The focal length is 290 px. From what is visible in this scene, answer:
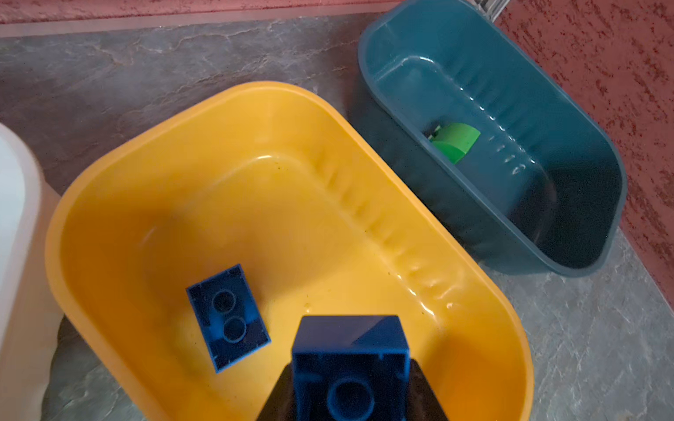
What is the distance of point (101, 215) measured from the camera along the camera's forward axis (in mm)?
153

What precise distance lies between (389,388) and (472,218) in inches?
6.64

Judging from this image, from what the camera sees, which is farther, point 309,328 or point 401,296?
point 401,296

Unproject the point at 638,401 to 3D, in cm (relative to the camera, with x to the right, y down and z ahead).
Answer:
(27.4, 16.1, 25.7)

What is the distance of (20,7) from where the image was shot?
0.239 meters

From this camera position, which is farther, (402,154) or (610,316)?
(610,316)

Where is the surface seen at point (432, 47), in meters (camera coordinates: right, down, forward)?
(0.101, -0.160, 0.306)

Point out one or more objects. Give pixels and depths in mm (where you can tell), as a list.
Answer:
- yellow tub [82, 204]: 141 mm
- blue brick [351, 404]: 80 mm
- teal tub [569, 262]

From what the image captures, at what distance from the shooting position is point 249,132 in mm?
206

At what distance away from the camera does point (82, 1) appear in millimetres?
251

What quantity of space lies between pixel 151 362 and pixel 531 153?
363 millimetres

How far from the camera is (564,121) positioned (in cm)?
27.6

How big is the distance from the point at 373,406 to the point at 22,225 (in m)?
0.156

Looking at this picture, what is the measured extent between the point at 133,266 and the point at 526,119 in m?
0.357

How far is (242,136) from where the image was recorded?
0.672 ft

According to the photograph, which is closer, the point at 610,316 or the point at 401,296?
the point at 401,296

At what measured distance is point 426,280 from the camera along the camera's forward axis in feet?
0.712

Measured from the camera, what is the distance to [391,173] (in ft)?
0.611
